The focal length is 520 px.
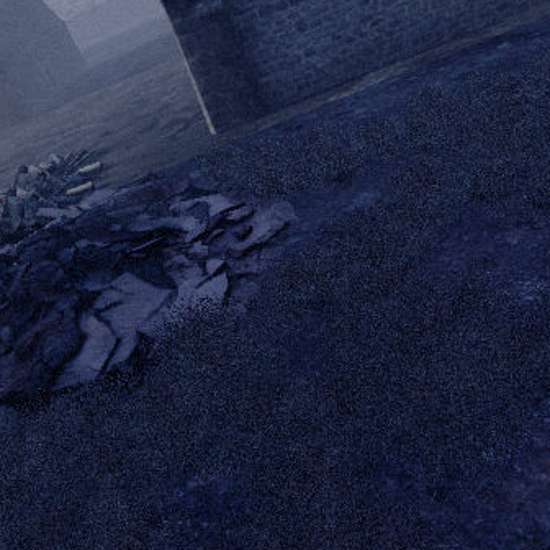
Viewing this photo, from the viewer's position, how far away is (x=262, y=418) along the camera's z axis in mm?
4777

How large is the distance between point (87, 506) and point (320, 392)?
212cm

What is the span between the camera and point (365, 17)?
12917mm

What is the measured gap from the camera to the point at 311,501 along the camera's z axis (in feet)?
12.0

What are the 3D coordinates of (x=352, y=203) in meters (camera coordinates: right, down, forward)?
(1.16, -0.99, 7.97)

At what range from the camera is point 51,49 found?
117ft

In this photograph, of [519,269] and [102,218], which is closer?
[519,269]

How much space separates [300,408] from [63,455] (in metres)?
2.56

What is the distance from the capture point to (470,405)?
402 centimetres

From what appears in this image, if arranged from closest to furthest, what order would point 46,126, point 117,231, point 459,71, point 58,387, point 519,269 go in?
point 519,269
point 58,387
point 117,231
point 459,71
point 46,126

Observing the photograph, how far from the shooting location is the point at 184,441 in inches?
188

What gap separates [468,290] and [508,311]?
451 millimetres

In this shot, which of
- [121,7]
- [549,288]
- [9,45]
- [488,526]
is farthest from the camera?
[121,7]

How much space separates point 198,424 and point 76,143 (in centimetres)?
1677

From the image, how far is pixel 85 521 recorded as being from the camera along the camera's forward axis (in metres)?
4.07

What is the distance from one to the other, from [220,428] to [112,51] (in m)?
46.5

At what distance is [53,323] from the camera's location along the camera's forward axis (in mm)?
7013

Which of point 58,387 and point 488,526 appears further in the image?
point 58,387

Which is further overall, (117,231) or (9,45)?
(9,45)

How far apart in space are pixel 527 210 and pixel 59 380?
235 inches

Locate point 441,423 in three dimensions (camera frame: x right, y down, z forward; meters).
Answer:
(1.30, 1.18, 3.99)

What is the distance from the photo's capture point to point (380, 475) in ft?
13.0

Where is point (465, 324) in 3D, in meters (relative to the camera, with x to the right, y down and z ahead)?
(1.67, 0.47, 4.57)
